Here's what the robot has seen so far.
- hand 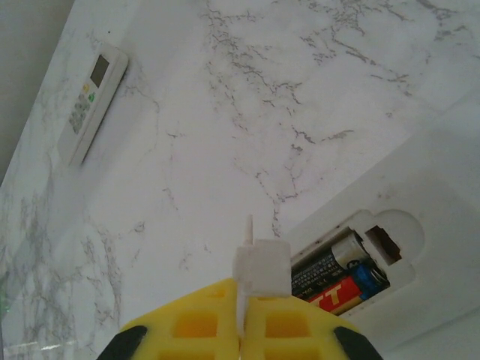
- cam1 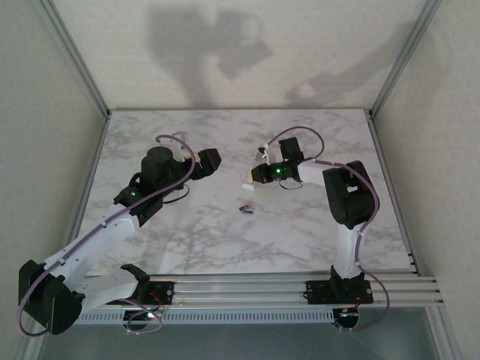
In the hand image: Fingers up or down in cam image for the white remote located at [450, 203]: Up.
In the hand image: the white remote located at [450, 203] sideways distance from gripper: 57mm right.
